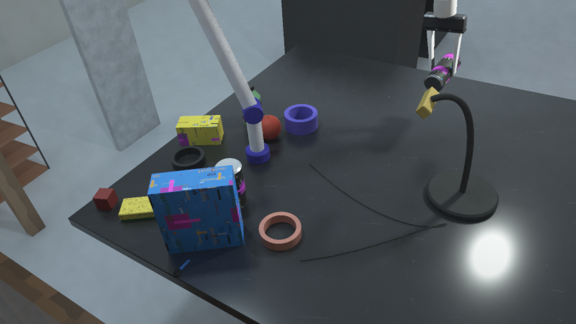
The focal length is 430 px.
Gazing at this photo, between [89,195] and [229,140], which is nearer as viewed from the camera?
[229,140]

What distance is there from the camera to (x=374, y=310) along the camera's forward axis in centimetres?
83.7

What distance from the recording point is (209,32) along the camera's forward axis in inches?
38.04

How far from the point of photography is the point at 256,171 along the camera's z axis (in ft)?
3.893

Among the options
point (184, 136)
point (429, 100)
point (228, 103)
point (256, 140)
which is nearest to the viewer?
point (429, 100)

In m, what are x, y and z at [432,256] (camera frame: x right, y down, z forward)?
(0.313, 0.206, 0.929)

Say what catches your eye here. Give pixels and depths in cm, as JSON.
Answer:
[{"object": "sponge", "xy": [135, 209], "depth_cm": 105.9}, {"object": "box", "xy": [197, 209], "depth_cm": 89.9}, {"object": "can", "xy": [441, 72], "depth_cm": 113.4}]

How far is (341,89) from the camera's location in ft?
4.953

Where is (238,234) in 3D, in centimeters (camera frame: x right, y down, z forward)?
(-11.2, 16.4, 96.1)

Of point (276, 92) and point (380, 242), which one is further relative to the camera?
point (276, 92)

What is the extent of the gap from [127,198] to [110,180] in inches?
53.49

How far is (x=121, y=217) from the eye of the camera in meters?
1.056

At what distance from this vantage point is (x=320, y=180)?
1142mm

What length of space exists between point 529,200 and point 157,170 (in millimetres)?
975

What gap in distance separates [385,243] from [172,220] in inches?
18.59

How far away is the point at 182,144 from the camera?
1.300 metres

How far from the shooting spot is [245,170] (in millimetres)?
1196

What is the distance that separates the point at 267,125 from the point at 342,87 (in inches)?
15.86
